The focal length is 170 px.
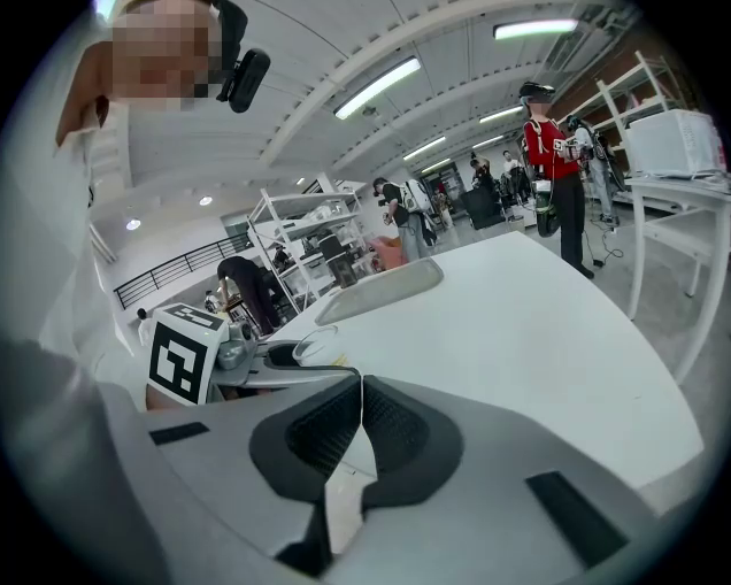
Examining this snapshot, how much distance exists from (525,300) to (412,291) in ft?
0.738

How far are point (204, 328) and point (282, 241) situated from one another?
2203 mm

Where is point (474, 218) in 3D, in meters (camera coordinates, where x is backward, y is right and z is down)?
(-2.402, 1.747, -1.179)

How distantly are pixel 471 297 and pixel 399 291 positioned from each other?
18.3cm

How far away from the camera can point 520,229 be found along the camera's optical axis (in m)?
2.321

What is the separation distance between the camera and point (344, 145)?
3.029 meters

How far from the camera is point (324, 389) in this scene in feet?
0.284

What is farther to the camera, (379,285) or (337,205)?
(337,205)

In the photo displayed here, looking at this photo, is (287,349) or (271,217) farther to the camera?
(271,217)

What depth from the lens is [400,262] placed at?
2.603 metres

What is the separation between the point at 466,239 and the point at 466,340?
4234 mm

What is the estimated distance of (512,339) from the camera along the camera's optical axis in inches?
6.14

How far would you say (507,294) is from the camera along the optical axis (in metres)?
0.224

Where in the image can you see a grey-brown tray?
[383, 286]

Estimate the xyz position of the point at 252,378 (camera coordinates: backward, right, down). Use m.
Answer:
(-0.134, -0.104, 0.080)

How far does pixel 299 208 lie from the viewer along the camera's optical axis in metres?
2.612

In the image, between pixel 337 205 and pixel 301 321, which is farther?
pixel 337 205

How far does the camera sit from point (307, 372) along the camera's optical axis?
0.495ft
